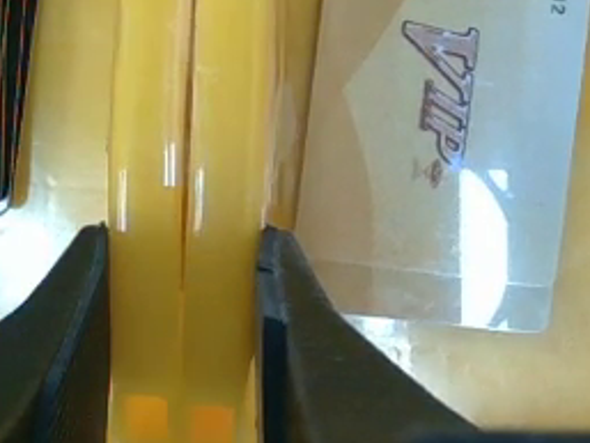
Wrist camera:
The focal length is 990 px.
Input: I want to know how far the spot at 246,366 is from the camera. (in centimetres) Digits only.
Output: 14.0
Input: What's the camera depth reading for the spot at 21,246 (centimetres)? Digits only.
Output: 21.9
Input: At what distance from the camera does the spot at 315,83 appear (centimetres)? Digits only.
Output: 20.7
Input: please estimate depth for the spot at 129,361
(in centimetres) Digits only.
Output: 13.8
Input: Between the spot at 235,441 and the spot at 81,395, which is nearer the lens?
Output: spot at 81,395
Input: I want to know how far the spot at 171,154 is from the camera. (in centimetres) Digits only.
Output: 13.5
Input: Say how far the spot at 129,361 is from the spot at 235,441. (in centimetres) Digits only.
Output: 1.9
